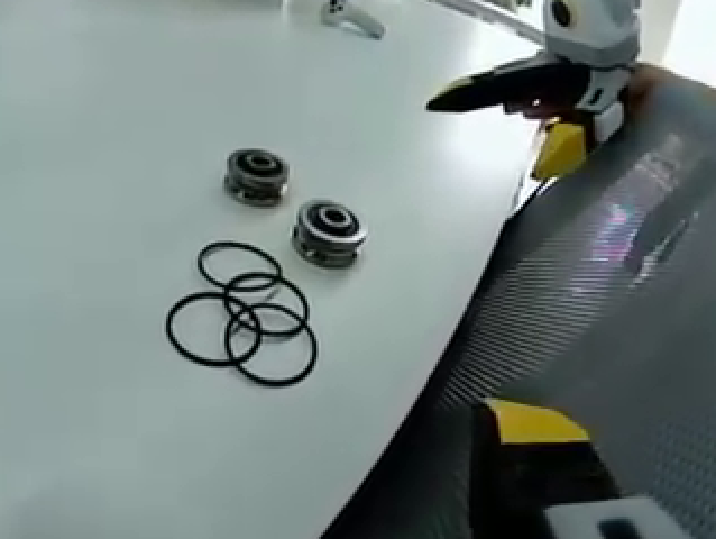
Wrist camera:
Prompt: How far is pixel (263, 299) from me, looking through this camera, in m? Digits only.
Response: 0.236

Prompt: From where the camera sits, does pixel (319, 457) lie nearer than pixel (129, 439)?
Response: nope

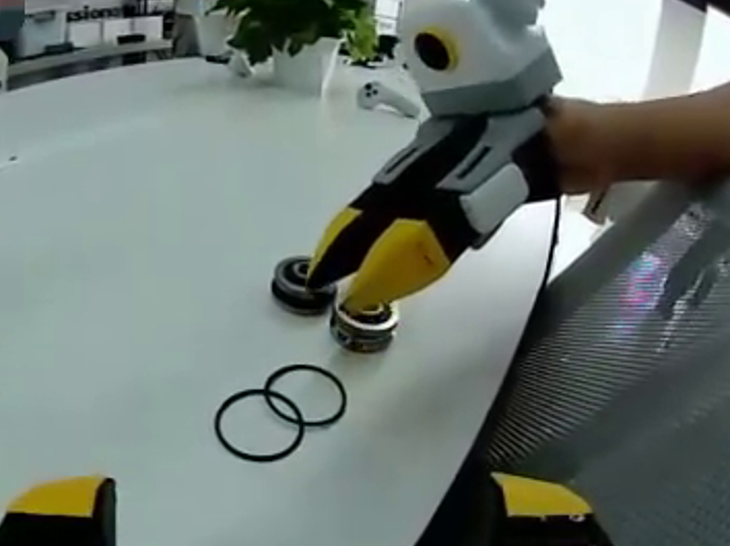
Prompt: How far is pixel (520, 518) from me, looking through this camera, in m? Digits only.
Response: 0.082

Prompt: From where the camera sits, does pixel (524, 237) lie nearer than pixel (438, 139)?
Response: nope

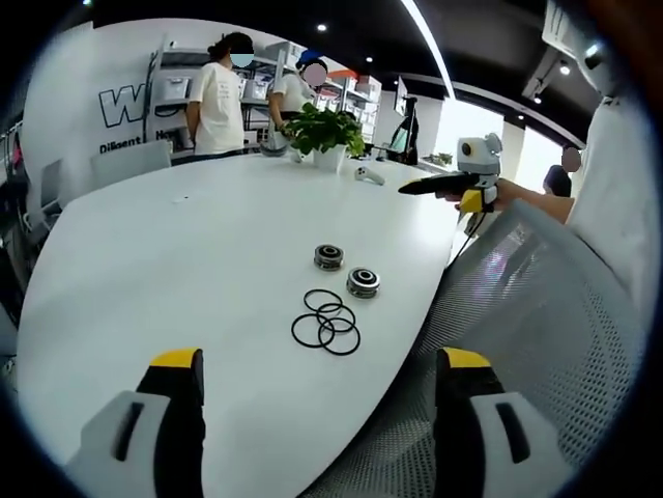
Prompt: How far is pixel (177, 214) from me, looking through this camera, in m? Digits only.
Response: 0.394

Prompt: From where the camera sits, does pixel (412, 286) lie nearer than pixel (364, 403)?
Response: nope

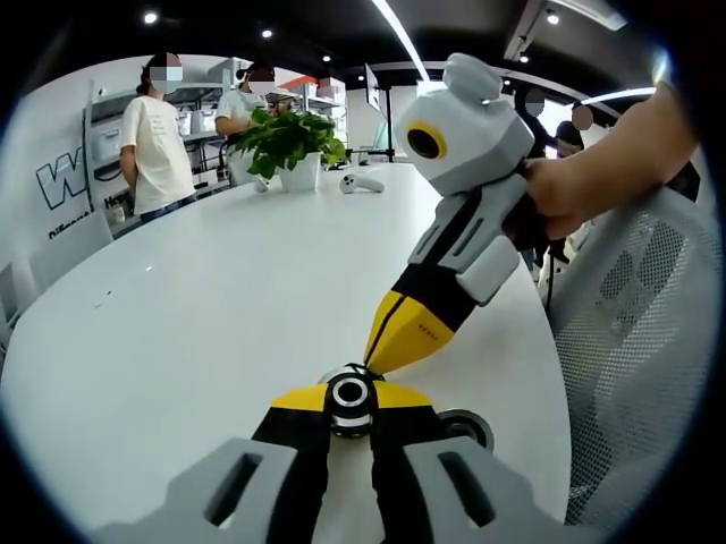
Prompt: How far is pixel (514, 413) from me, looking through this camera, in m? Digits only.
Response: 0.112

Prompt: From where the camera sits, does pixel (250, 468) lie nearer than pixel (354, 109)?
Response: yep

